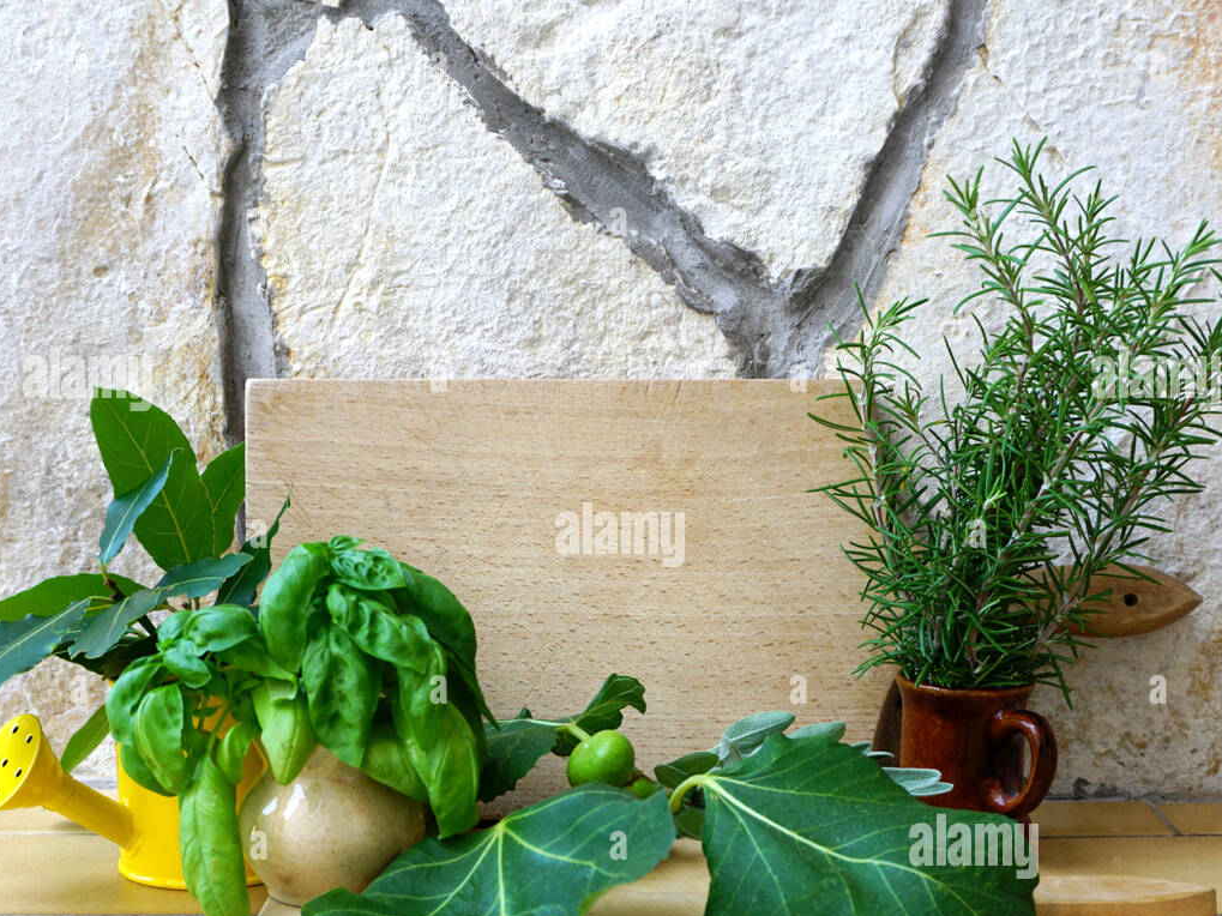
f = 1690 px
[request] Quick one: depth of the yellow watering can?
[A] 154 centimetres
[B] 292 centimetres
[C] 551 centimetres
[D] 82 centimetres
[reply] D
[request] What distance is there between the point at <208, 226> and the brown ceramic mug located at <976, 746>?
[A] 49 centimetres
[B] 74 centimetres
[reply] A
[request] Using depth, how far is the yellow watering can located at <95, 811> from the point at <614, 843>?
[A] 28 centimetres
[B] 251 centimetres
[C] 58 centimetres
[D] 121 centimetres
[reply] A
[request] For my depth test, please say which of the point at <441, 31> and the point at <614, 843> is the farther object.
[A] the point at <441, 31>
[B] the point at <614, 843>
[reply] A
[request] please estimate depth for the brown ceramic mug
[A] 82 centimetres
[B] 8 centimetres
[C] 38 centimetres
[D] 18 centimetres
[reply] A
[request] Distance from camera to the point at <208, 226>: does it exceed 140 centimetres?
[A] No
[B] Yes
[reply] A
